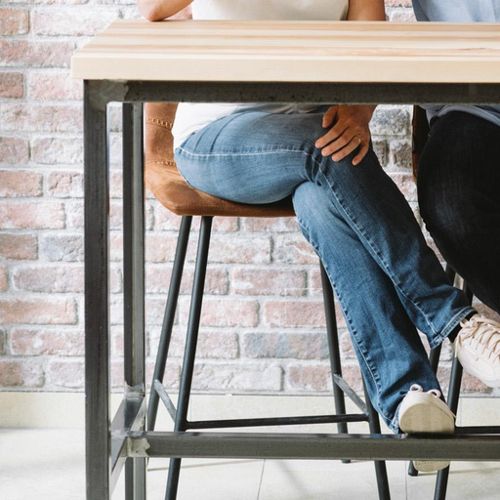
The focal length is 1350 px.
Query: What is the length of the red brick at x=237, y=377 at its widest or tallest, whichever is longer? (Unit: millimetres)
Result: 247 millimetres.
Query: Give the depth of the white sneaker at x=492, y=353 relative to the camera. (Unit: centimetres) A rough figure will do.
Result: 265 centimetres.
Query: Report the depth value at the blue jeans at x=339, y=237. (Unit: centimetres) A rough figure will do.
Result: 273 centimetres.
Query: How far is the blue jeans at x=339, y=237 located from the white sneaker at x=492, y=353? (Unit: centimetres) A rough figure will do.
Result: 39 centimetres.
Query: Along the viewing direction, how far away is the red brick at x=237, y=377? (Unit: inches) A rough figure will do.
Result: 148 inches.
